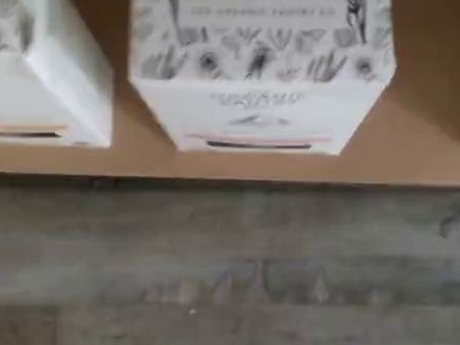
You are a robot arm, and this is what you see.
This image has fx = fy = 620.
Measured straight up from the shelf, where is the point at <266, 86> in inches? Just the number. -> 6.9
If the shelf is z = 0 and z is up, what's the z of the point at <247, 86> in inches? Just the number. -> 6.9
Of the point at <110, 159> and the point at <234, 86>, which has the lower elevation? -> point at <110, 159>
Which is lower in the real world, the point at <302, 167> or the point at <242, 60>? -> point at <302, 167>
